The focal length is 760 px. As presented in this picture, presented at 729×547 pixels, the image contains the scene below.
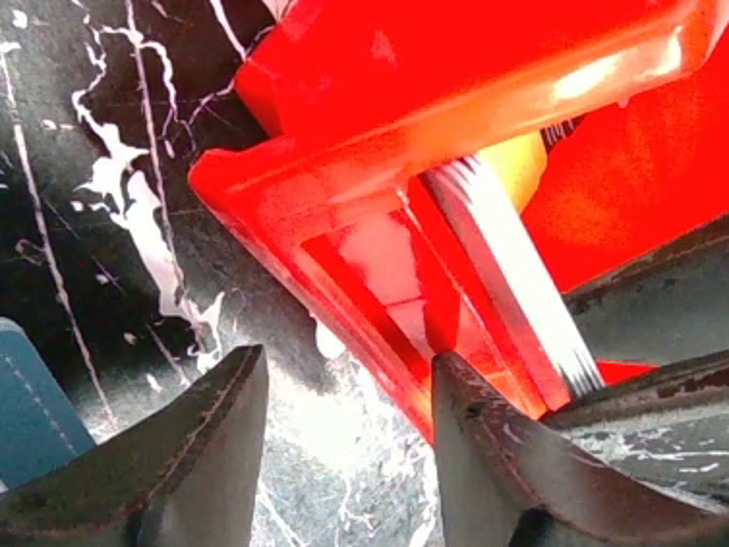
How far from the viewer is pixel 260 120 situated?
0.13 metres

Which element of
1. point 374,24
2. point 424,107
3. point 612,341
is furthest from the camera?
point 612,341

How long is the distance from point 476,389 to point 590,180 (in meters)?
0.12

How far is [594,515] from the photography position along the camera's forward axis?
0.07 m

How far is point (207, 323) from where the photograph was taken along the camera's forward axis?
5.88 inches

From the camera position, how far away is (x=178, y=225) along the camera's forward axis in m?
0.14

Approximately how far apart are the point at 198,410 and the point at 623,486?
2.23 inches

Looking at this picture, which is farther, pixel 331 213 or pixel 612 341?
pixel 612 341

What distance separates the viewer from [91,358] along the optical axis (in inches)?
5.18

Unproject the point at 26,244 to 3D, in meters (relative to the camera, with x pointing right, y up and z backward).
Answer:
(-0.053, 0.005, -0.116)

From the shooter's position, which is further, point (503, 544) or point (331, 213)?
point (331, 213)

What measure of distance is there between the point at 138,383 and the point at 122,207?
1.36 inches

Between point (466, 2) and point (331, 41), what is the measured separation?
2.5 cm

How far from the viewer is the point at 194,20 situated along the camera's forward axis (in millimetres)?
127

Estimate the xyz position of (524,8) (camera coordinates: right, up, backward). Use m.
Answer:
(0.022, 0.036, -0.103)

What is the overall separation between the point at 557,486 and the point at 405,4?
7.7 centimetres

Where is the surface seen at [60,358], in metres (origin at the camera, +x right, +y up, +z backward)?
(-0.051, -0.014, -0.127)

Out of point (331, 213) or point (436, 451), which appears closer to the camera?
point (331, 213)

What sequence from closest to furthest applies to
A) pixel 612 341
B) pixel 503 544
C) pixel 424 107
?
pixel 503 544
pixel 424 107
pixel 612 341

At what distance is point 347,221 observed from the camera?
11.3cm

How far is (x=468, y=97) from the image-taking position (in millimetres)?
97

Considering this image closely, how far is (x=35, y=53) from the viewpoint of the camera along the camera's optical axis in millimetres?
109

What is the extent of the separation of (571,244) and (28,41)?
0.15 meters
